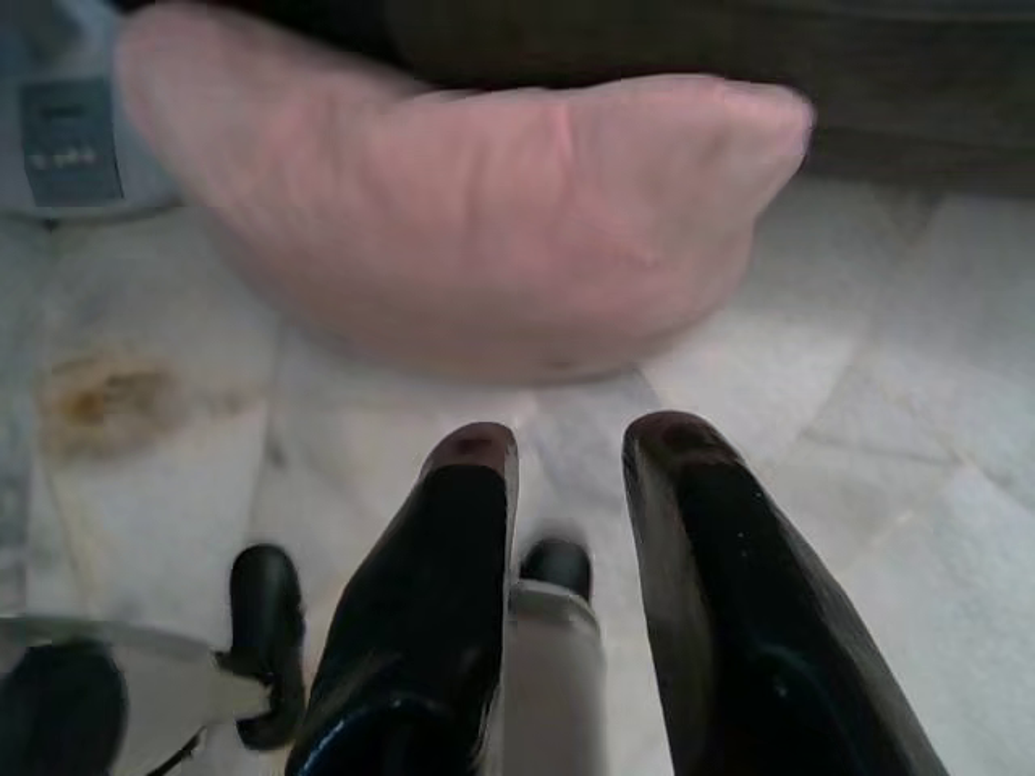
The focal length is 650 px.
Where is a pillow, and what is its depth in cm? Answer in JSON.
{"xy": [526, 233], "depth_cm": 37.8}
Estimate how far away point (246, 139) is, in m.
0.375
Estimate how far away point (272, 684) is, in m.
0.591
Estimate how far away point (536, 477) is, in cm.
64.8
